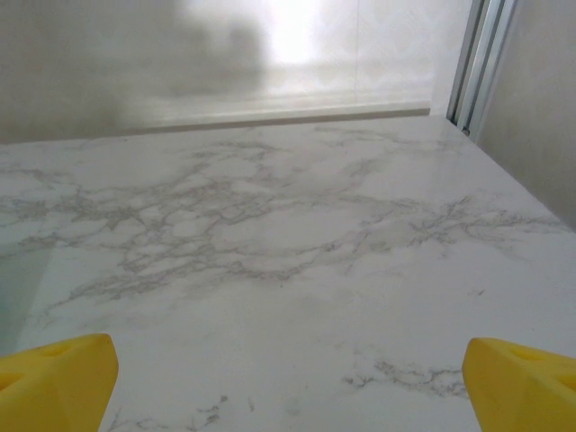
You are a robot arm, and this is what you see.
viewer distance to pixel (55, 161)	40 centimeters
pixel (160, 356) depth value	20 centimeters
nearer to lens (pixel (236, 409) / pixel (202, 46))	pixel (236, 409)
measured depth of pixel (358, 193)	33 centimeters
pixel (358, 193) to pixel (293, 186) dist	6 centimeters
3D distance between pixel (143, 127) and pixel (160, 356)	36 centimeters
